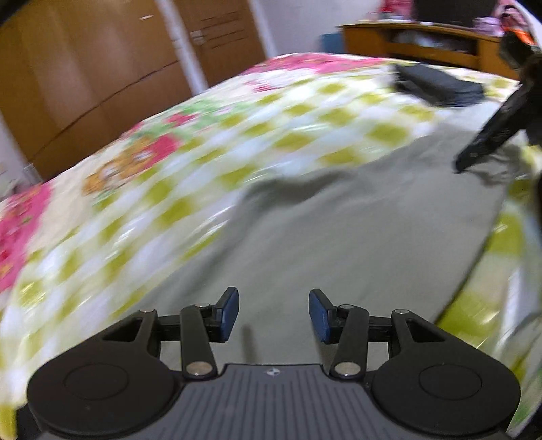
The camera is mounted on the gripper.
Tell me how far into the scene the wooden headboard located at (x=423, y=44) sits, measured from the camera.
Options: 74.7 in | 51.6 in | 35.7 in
35.7 in
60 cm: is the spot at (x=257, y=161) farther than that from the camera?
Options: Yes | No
No
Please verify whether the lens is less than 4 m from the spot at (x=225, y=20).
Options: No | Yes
Yes
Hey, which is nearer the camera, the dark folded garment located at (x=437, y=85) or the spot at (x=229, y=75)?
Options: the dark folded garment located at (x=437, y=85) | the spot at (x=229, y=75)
the dark folded garment located at (x=437, y=85)
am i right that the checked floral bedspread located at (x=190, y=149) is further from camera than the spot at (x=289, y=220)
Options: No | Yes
Yes
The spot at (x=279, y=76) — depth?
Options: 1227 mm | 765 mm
765 mm
